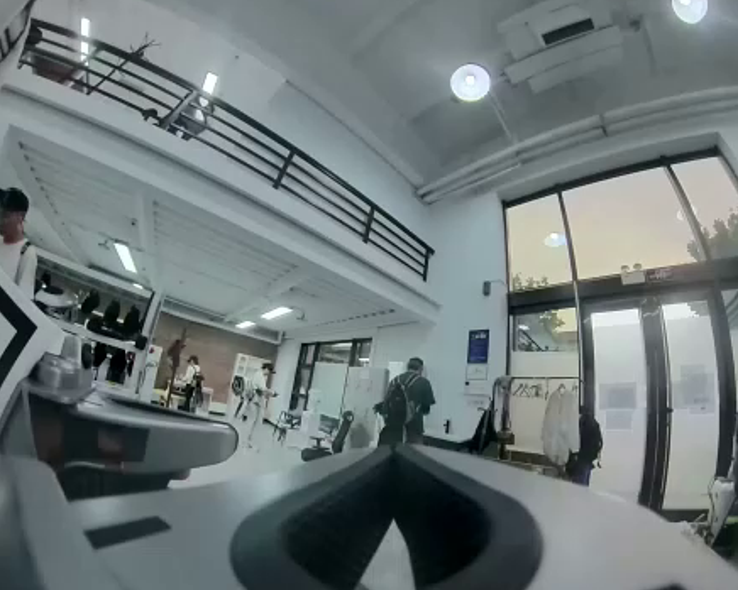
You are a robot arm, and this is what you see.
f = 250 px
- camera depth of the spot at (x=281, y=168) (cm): 278.7
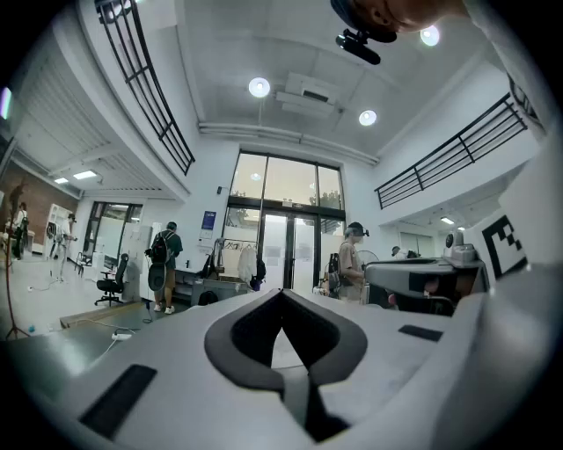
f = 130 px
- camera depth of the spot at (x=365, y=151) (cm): 443.7
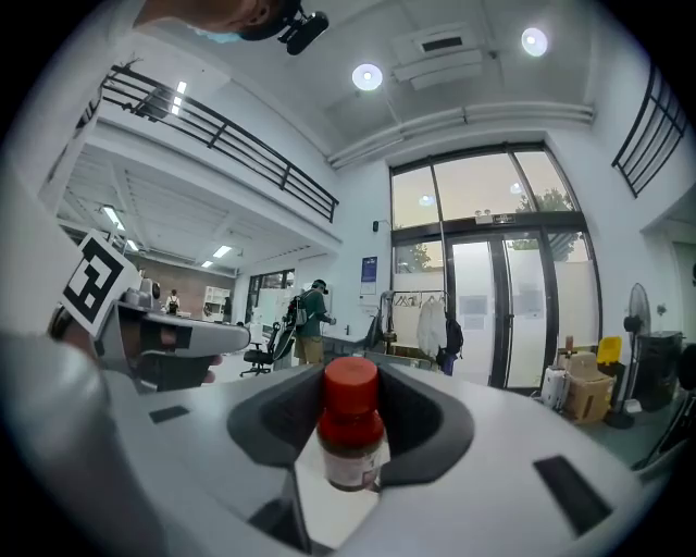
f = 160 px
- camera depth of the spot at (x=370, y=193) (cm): 329.8
